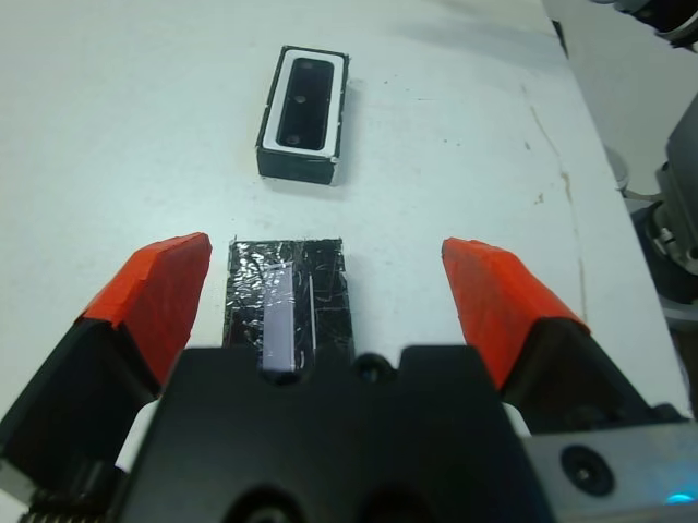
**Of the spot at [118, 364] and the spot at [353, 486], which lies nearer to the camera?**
the spot at [353, 486]

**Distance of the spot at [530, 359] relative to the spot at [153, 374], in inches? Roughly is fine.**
4 in

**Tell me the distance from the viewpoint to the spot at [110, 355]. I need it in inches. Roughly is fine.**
3 in

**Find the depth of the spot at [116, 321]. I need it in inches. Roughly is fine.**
3 in

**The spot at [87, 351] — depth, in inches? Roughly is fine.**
3 in

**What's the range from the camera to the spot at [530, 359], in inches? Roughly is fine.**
3 in

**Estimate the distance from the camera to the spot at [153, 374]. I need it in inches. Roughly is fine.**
3 in

